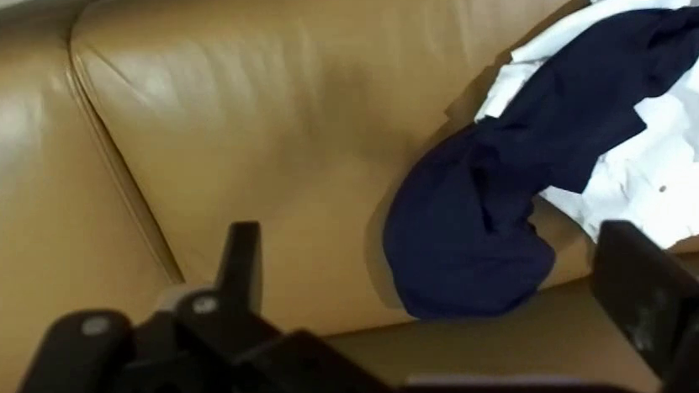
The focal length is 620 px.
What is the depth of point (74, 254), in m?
0.727
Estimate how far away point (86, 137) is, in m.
0.653
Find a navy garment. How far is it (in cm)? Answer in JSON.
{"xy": [470, 259], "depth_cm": 62.0}
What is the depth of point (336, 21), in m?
0.609
